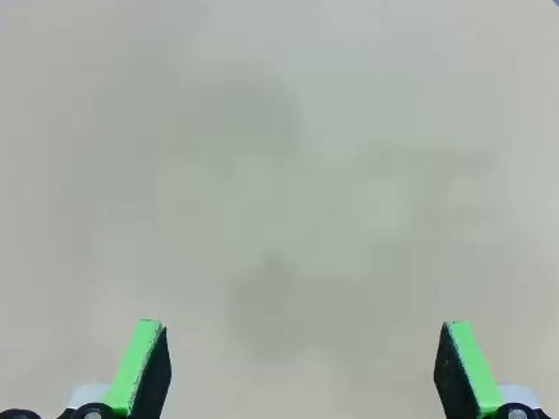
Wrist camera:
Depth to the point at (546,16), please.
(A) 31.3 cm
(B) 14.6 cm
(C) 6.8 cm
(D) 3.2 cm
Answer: (A)
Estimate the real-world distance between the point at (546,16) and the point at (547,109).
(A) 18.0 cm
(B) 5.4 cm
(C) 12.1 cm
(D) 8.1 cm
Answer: (D)
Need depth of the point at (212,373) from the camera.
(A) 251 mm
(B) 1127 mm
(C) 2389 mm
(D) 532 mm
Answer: (A)
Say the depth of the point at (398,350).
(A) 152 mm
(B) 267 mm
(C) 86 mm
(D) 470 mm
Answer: (B)
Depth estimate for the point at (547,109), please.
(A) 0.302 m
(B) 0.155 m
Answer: (A)
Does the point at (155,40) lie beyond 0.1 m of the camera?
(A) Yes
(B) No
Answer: (A)
